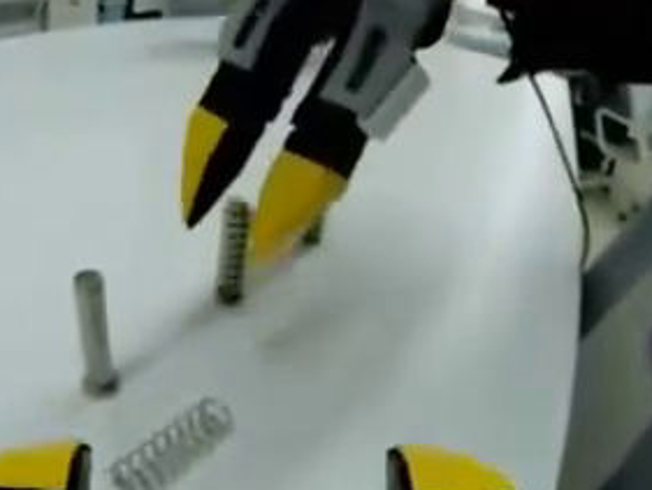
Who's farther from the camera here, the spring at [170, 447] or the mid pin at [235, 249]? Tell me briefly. The mid pin, I'd say.
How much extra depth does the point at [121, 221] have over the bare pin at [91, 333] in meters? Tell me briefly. Approximately 0.141 metres.
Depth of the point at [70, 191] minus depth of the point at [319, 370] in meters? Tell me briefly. Close to 0.106 metres.
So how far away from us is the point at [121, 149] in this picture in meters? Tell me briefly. Approximately 0.421 metres.
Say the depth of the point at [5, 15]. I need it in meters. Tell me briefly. About 2.146 metres.
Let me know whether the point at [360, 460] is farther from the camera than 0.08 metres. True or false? true
